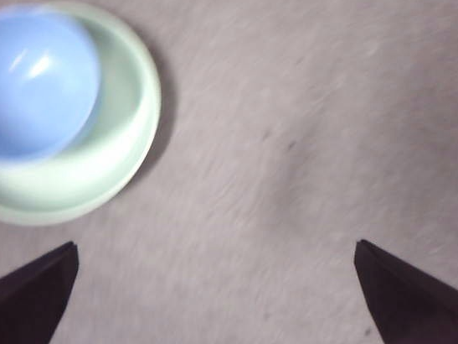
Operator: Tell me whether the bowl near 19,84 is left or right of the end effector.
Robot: left
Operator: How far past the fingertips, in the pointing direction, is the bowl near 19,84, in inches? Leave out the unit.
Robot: 10.1
